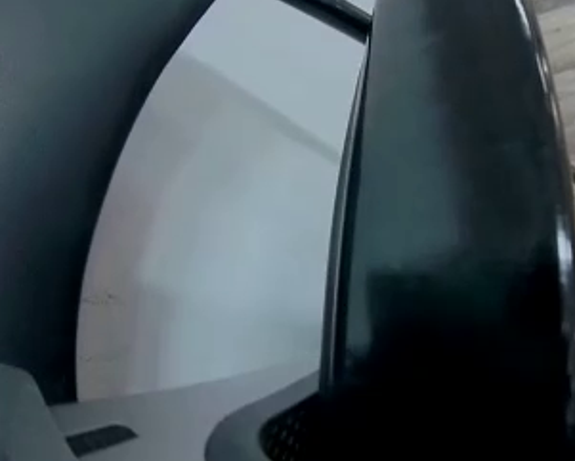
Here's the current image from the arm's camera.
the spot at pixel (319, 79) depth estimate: 323mm
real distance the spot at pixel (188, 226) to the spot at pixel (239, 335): 96mm
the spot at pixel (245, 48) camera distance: 271mm
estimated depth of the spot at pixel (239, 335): 251mm
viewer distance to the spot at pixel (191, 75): 238mm
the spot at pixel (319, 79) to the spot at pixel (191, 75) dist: 154mm
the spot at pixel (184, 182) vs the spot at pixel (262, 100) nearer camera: The spot at pixel (184, 182)
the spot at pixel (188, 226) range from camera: 236mm
